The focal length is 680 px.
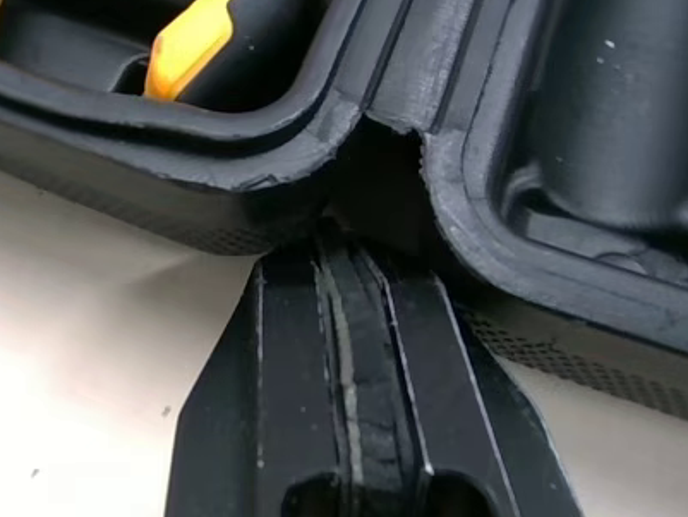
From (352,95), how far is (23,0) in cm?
5.8

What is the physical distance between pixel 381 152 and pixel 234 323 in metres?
0.024

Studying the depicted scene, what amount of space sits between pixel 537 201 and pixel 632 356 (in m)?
0.032

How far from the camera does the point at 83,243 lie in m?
0.100

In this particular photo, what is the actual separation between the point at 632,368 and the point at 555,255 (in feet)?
0.050

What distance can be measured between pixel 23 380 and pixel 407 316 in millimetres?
58

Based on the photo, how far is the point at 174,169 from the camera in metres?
0.067

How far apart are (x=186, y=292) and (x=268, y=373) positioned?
40mm

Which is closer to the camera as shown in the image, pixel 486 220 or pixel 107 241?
pixel 486 220

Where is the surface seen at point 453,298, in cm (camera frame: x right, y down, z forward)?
(1.1, 0.4, 7.2)

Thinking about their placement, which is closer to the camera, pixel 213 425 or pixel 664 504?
pixel 213 425

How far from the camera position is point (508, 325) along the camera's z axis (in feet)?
0.239

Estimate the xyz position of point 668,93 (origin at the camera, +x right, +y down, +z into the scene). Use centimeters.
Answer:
(4.9, -2.5, 10.4)

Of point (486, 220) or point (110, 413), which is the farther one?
point (110, 413)

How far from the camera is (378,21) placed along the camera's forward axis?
0.260ft

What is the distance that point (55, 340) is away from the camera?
9.4 cm

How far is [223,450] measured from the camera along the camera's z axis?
0.057m

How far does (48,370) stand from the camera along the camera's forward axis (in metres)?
0.093

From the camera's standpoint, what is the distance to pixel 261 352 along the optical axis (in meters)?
0.063

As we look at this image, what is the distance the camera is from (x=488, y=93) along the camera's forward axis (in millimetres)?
76

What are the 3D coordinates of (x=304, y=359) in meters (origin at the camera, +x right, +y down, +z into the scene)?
(-0.004, 0.009, 0.063)
